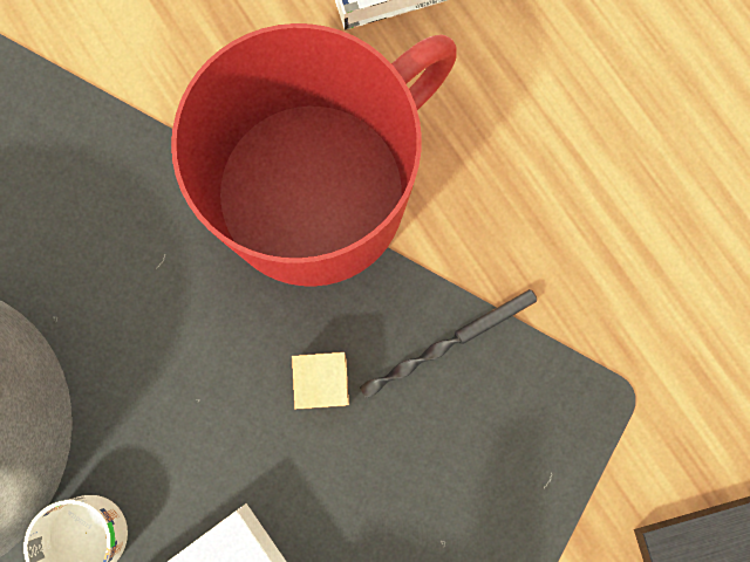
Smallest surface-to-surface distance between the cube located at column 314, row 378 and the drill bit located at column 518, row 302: 5 mm
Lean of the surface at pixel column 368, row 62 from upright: 2°
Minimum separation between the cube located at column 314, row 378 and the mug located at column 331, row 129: 32 mm
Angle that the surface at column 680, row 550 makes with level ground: 0°
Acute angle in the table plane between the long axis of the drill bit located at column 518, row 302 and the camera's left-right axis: 30°
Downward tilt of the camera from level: 81°
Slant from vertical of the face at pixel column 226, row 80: 2°
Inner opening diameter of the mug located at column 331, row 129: 89 mm
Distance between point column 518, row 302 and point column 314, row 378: 98 mm
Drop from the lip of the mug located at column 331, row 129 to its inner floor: 72 mm
